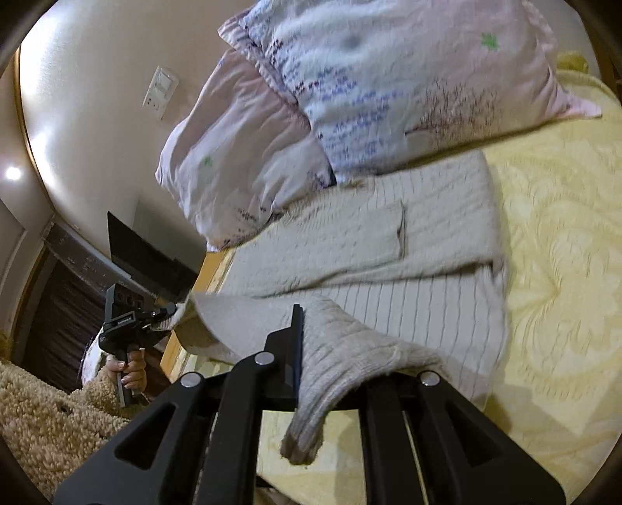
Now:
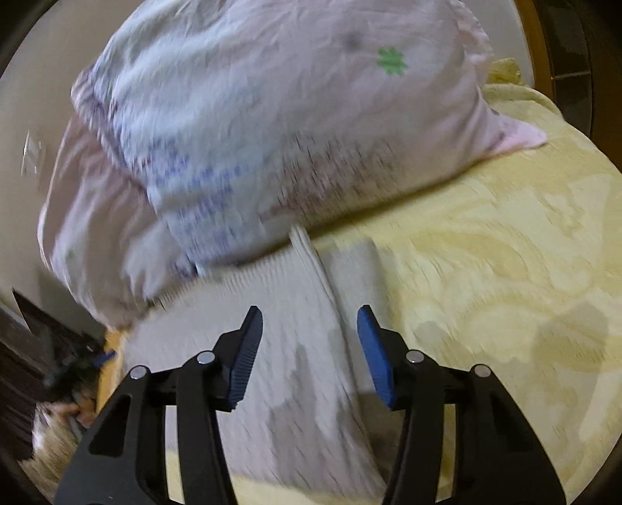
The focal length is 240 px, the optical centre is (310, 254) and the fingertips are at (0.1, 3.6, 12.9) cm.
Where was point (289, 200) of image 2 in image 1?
[427, 121]
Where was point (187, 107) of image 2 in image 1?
[357, 50]
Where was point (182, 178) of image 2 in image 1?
[348, 96]
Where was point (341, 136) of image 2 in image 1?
[463, 82]
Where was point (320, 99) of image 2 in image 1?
[450, 58]
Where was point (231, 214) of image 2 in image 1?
[384, 126]
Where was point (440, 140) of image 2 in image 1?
[524, 96]
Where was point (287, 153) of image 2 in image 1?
[429, 88]
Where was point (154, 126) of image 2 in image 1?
[326, 59]
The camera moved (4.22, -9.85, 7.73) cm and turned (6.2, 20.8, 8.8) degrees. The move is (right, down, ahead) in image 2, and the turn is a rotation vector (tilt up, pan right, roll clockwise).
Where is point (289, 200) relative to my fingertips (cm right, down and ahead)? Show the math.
In image 1: (427, 121)
Lens distortion: too large to triangulate
Depth ≈ 20.1 cm
Right of the camera = (x − centre x) × depth / focal length = (289 − 310) × 20.1 / 240 = -1.8 cm
Down from the camera = (y − centre y) × depth / focal length = (200 − 254) × 20.1 / 240 = -4.5 cm
Offset = (right, down, depth) − fingertips = (-1.8, -4.5, 20.1) − (0.1, 3.6, 12.9) = (-1.9, -8.1, 7.2) cm
Between the fingers? no
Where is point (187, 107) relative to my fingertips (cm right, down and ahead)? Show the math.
In image 1: (357, 50)
Lens distortion: too large to triangulate
Depth ≈ 15.0 cm
Right of the camera ≈ -10.1 cm
Down from the camera ≈ -12.0 cm
Offset = (right, down, depth) − fingertips = (-10.1, -12.0, 15.0) − (0.1, 3.6, 12.9) = (-10.2, -15.6, 2.1) cm
Between the fingers? no
